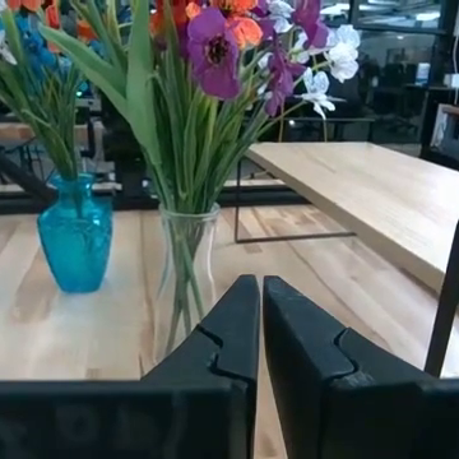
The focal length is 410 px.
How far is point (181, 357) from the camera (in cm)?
6.4
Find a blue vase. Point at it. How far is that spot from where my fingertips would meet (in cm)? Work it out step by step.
Where the fingertips would meet: at (270, 297), depth ≈ 10.9 cm
Blue vase: at (74, 222), depth ≈ 42.5 cm
Ahead = object depth - fingertip depth = 42.5 - 10.9 = 31.6 cm
Right of the fingertips ≈ -17.1 cm
Down from the fingertips ≈ -2.3 cm
Straight-line distance = sqrt(ahead^2 + right^2 + down^2) = sqrt(31.6^2 + (-17.1)^2 + (-2.3)^2) = 36.0 cm
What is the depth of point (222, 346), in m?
0.067
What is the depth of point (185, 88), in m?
0.262
